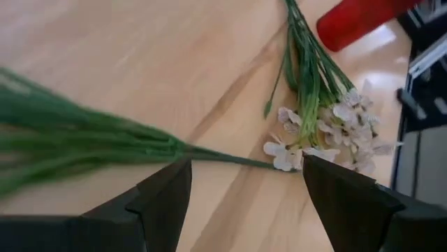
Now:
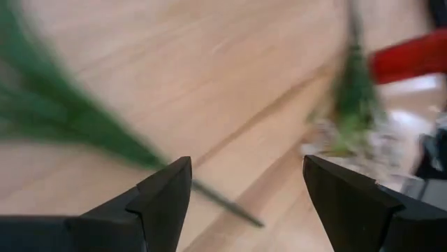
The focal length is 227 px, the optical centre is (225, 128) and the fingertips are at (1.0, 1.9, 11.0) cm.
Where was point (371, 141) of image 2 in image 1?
[342, 116]
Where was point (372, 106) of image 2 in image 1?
[333, 76]
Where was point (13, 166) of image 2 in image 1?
out of view
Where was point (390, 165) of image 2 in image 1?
[370, 136]
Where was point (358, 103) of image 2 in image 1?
[317, 78]
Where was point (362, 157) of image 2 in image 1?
[339, 135]
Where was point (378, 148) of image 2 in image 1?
[353, 120]
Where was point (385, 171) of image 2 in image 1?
[366, 144]
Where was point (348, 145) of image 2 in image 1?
[320, 127]
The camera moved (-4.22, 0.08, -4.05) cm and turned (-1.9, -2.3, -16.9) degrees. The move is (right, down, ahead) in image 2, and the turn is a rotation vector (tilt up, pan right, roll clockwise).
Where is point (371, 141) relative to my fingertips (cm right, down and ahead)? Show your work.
In image 1: (342, 116)
Lens distortion: small, but the shift is too small to rely on once the turn is undone
Depth ≈ 22.5 cm
Right of the camera ≈ 14.7 cm
Down from the camera ≈ 1.4 cm
Offset = (right, down, depth) − fingertips = (14.7, 1.4, 22.5) − (1.0, 1.9, 11.0) = (13.7, -0.5, 11.5) cm
Between the fingers? no
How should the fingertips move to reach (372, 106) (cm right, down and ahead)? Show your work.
In image 1: (333, 76)
Lens distortion: small, but the shift is too small to rely on once the turn is undone
Depth ≈ 26.0 cm
Right of the camera ≈ 17.1 cm
Down from the camera ≈ -2.6 cm
Offset = (right, down, depth) − fingertips = (17.1, -2.6, 26.0) − (1.0, 1.9, 11.0) = (16.1, -4.5, 15.0) cm
Between the fingers? no
